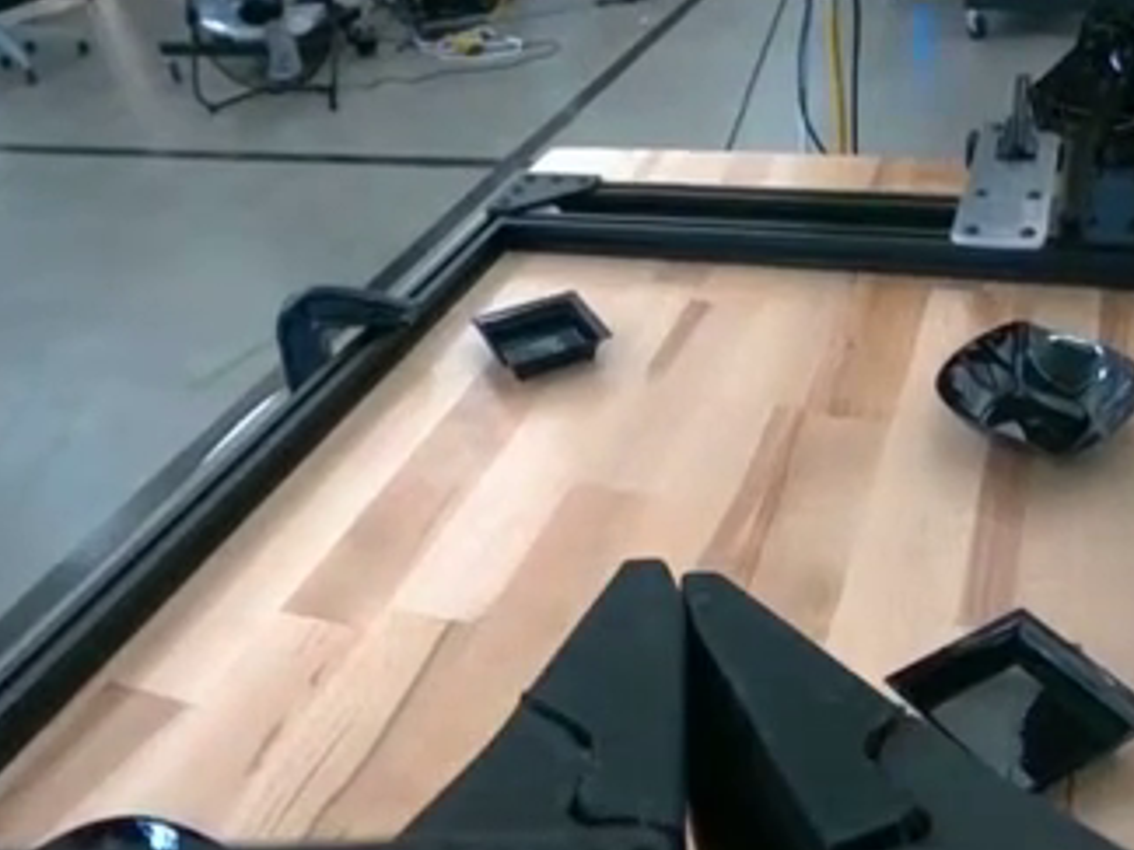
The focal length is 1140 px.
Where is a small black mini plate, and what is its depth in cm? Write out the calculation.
Location: (544, 334)
Edge pixels: (493, 350), (597, 318)
Size in the image = √((597 − 493)² + (350 − 318)²) = 109 px
True size ≈ 5.9 cm
Depth = focal length × true size ÷ size in the image = 1140 × 5.9 ÷ 109 = 61.7 cm
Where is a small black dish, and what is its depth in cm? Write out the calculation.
Location: (1034, 386)
Edge pixels: (949, 362), (1131, 414)
Size in the image = √((1131 − 949)² + (414 − 362)²) = 189 px
True size ≈ 8.0 cm
Depth = focal length × true size ÷ size in the image = 1140 × 8.0 ÷ 189 = 48.3 cm
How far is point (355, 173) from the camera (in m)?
3.415
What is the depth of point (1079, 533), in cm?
45.2
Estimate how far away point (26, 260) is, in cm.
316.4
